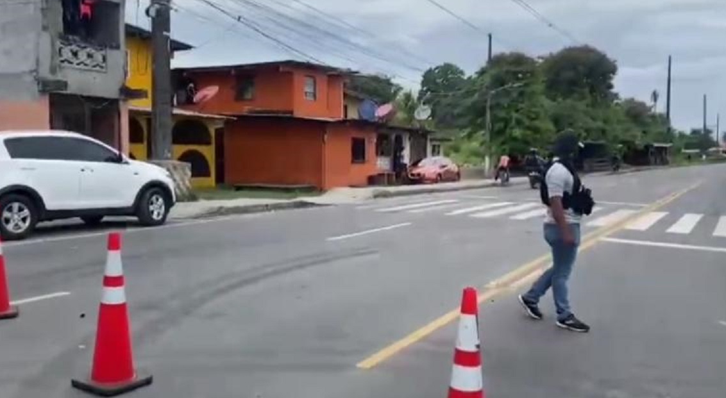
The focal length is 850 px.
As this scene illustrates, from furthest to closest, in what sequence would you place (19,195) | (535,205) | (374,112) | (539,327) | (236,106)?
(374,112) > (236,106) > (535,205) > (19,195) > (539,327)

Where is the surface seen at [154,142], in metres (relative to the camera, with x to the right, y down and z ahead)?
(-5.58, -1.51, 22.80)

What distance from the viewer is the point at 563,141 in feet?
24.8

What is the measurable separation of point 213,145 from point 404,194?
28.1 feet

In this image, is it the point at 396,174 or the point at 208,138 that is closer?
the point at 208,138

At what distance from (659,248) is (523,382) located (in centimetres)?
904

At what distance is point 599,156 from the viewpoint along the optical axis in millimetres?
73144

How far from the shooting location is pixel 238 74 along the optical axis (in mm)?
39435

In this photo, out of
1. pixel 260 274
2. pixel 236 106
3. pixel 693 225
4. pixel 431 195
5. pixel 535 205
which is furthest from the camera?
pixel 236 106

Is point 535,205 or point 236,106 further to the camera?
point 236,106

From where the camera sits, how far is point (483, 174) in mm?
54540

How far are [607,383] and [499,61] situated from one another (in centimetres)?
5359

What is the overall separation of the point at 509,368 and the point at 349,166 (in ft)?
108

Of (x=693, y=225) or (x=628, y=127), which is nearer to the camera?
(x=693, y=225)

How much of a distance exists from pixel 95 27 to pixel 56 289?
16139 mm

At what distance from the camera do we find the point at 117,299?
18.0 ft

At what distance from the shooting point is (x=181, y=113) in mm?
32798

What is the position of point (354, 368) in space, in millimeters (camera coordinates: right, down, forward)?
(-62, 1220, 6092)

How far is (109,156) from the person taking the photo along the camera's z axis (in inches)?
617

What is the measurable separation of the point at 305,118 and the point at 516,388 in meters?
30.7

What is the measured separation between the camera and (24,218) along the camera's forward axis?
46.6ft

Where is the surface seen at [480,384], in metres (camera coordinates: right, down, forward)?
(0.56, 0.88, 4.03)

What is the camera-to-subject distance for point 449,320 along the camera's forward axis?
25.5ft
